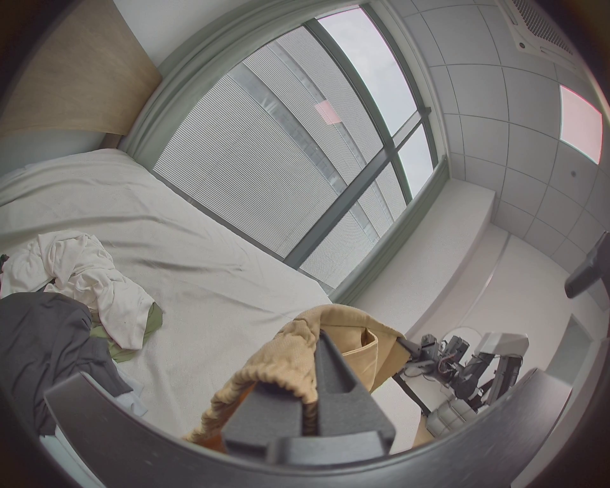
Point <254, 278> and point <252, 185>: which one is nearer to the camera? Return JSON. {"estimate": "point <254, 278>"}
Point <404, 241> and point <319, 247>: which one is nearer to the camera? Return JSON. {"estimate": "point <319, 247>"}
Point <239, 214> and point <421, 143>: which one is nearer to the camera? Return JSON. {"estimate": "point <239, 214>"}
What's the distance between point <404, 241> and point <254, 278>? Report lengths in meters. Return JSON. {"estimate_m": 2.06}
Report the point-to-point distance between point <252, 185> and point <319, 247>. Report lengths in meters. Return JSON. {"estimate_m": 0.82}
